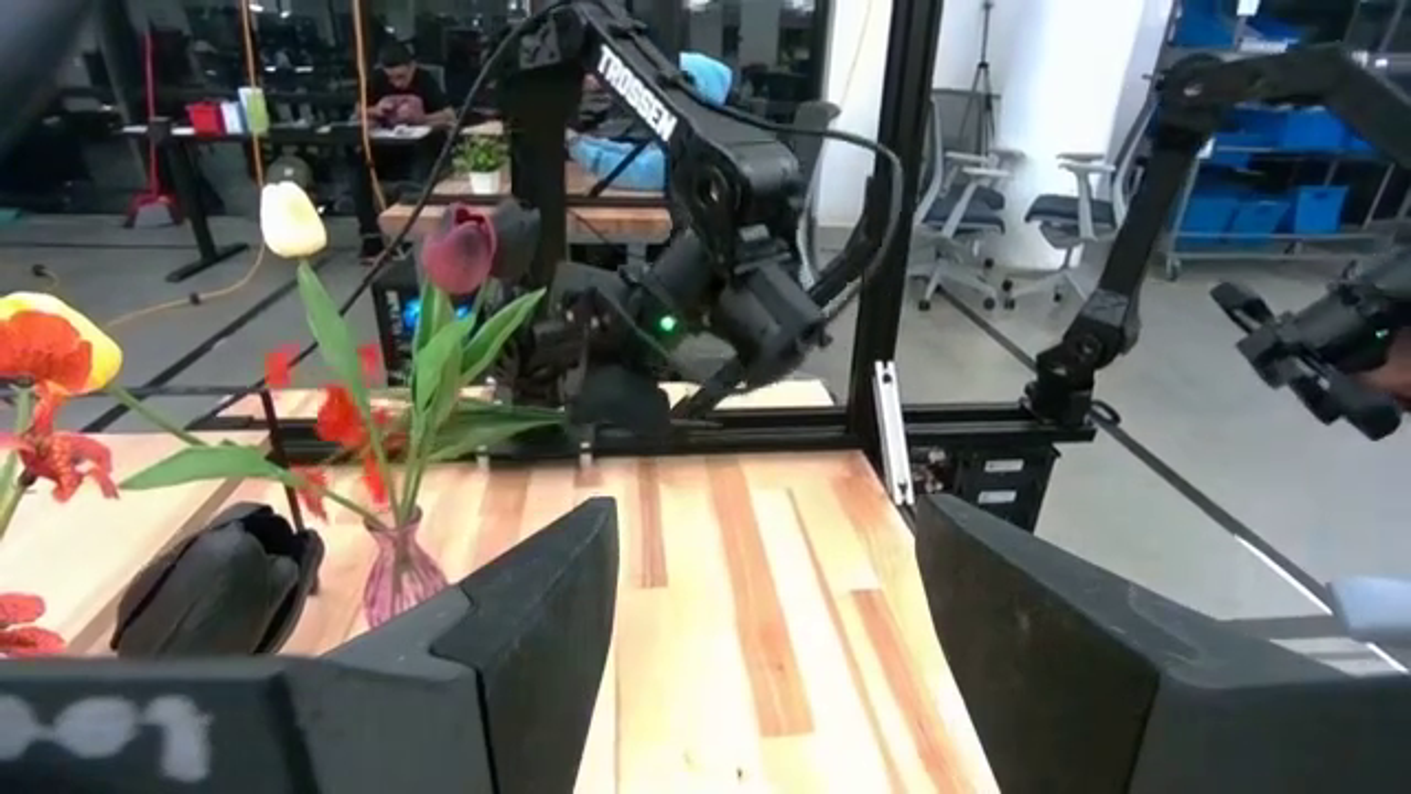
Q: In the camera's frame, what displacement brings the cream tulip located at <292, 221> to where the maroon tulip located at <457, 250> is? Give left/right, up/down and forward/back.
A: Right 12.4 cm, down 3.1 cm, back 5.7 cm.
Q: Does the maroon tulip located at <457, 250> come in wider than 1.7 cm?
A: Yes.
